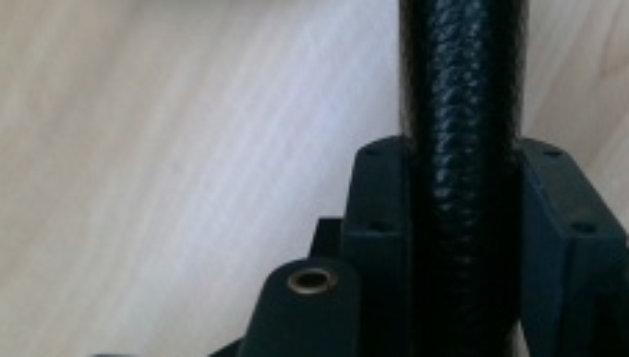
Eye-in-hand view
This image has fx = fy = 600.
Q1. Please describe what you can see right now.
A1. A black, shiny item with a bumpy texture stands between two dark gripper jaws. Behind them is a pale surface with a wood-like grain. A dark part with a metal-rimmed hole is in the lower part of the view.

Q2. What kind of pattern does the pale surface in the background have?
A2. A streaky, wood-like grain.

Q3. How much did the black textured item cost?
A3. I can't tell from the photo.

Q4. Please tell me the depth of the point seen at column 464, row 29 as seen from the camera. (in millimetres) A rough figure will do. Digits only.
A4. 87

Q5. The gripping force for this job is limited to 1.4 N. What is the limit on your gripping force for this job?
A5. The gripping force is limited to 1.4 N.

